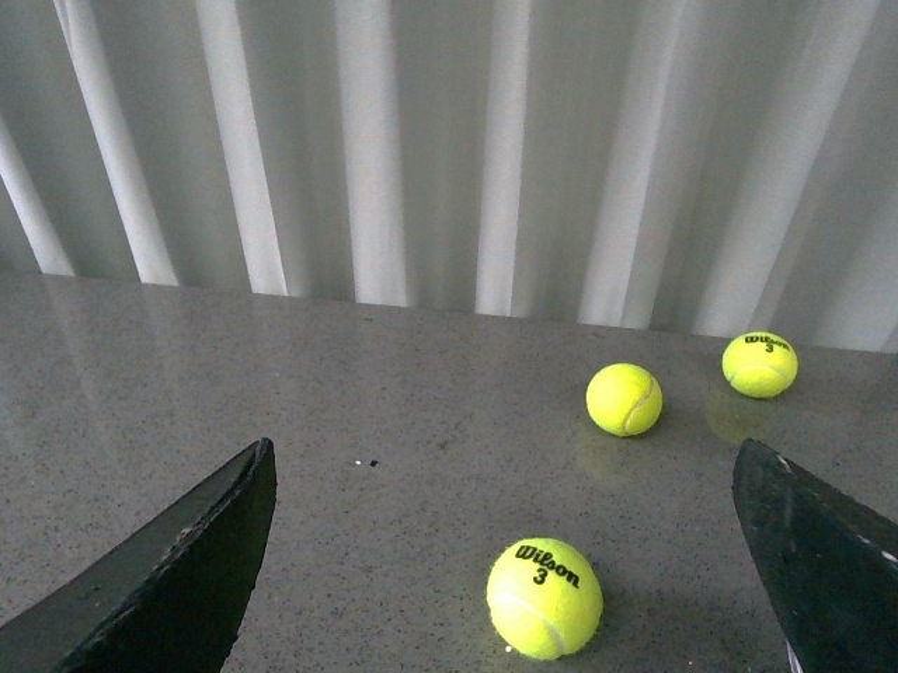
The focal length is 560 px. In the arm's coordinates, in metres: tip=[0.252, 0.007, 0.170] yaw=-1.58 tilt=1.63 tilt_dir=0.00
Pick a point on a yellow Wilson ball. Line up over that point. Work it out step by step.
Yellow Wilson ball: pixel (546, 599)
Spot straight below the gripper: below the image
Offset right in the image ≈ 0.052 m
Offset up in the image ≈ 0.138 m
Image right, in the arm's axes = (cos(yaw), sin(yaw)) = (cos(-1.58), sin(-1.58)) = (-0.009, -1.000)
Image up, in the arm's axes = (-sin(yaw), cos(yaw)) = (1.000, -0.009)
Move = offset right × image right + offset up × image up = 0.052 × (-0.009, -1.000) + 0.138 × (1.000, -0.009) = (0.138, -0.053) m
Goal = tip + move = (0.252, 0.007) + (0.138, -0.053) = (0.390, -0.046) m
Length of the move = √(0.138² + (-0.053)²) = 0.148 m
Lined up to begin with (within 0.02 m)? 0.148 ≥ 0.02, so no
